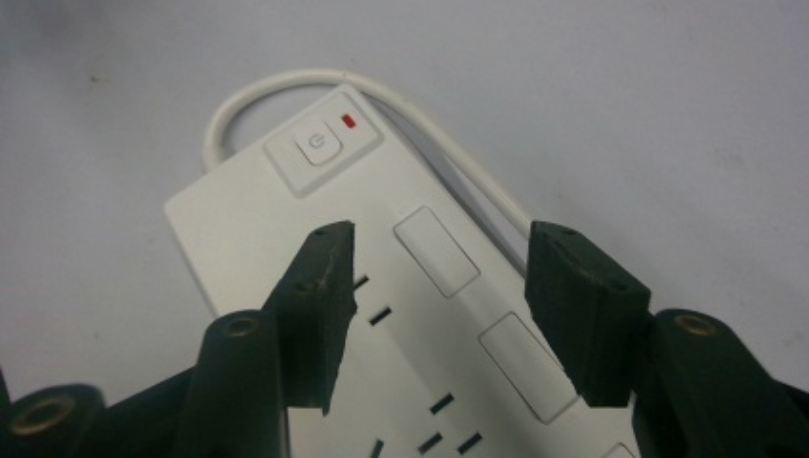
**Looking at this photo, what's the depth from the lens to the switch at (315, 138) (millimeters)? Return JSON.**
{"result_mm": 147}

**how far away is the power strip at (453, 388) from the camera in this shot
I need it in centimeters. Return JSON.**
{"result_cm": 11.7}

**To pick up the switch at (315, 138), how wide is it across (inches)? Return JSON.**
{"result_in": 0.5}

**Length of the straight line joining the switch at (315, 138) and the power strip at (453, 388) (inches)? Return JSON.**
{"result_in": 3.7}

